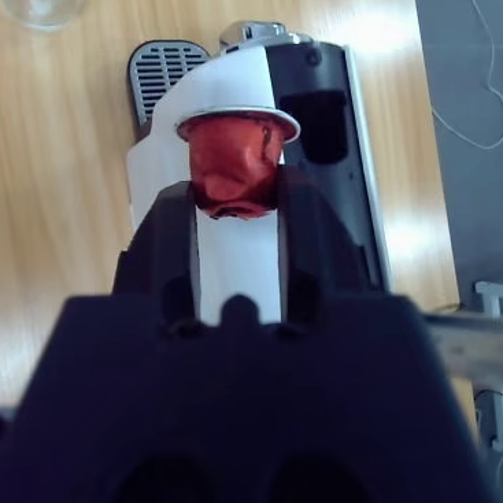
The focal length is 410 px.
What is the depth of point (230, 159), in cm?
11.4
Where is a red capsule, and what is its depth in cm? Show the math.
Pixel: (237, 166)
Edges: (232, 113), (236, 215)
Size in pixels = √((236 - 232)² + (215 - 113)²) = 102 px
Actual size ≈ 2.9 cm
Depth = focal length · actual size / size in pixels = 410 · 2.9 / 102 = 11.7 cm
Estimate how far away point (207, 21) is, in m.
0.412
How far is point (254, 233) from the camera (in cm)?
20.0
